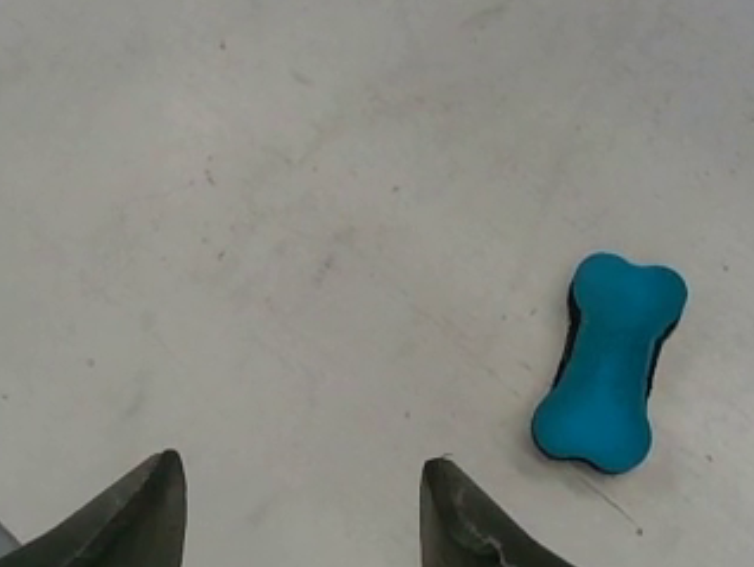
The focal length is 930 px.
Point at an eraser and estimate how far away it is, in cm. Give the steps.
Pixel: (610, 359)
Edges: (584, 463), (632, 265)
Apparent size = √((632 − 584)² + (463 − 265)²) = 204 px
Real size ≈ 7.0 cm
Distance from the camera = focal length × real size ÷ apparent size = 930 × 7.0 ÷ 204 = 31.9 cm
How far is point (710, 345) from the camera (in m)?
0.330
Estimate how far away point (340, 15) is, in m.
0.377
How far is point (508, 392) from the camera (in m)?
0.338
